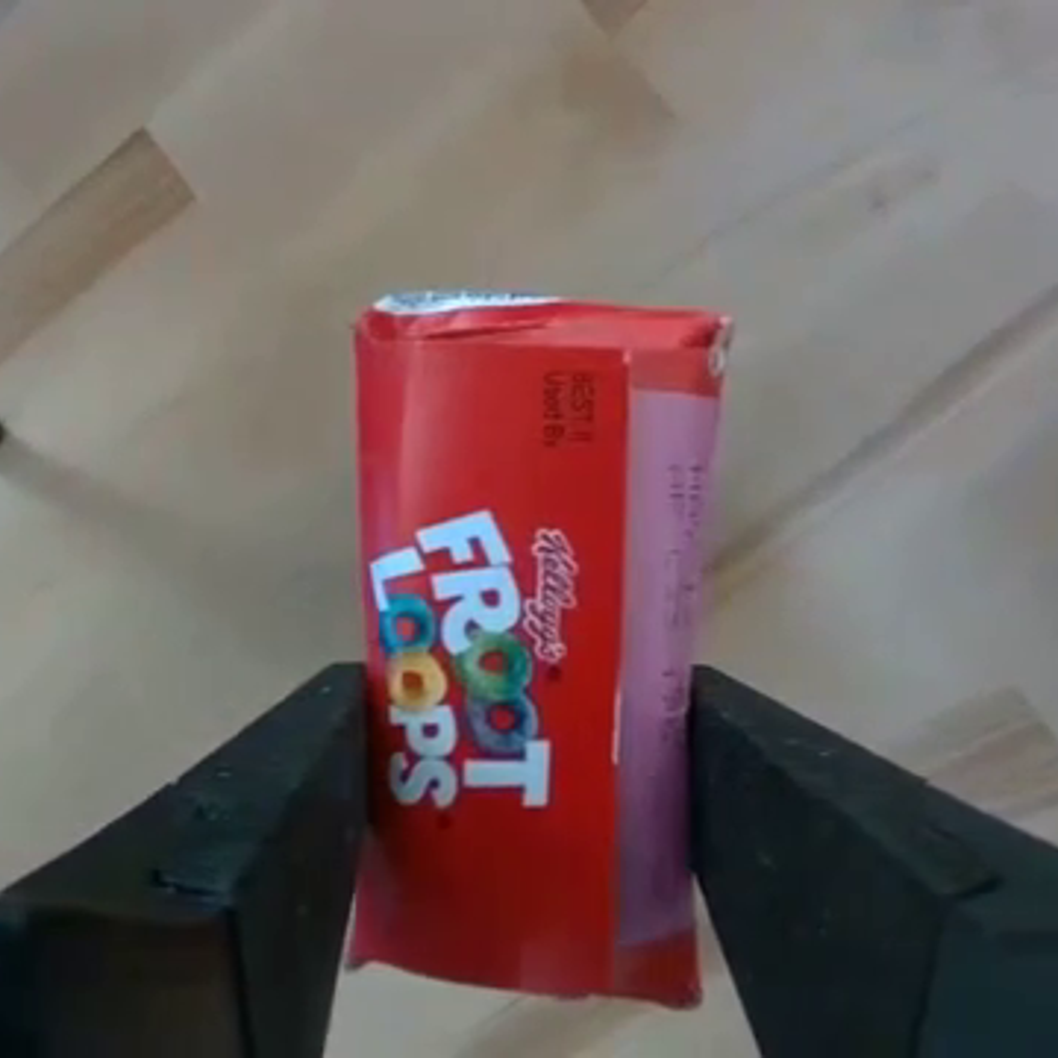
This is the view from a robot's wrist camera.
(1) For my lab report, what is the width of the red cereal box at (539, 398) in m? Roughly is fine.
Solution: ~0.03 m.
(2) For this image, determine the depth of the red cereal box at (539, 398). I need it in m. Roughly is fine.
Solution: ~0.09 m.
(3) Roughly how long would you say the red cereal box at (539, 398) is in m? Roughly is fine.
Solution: ~0.07 m.
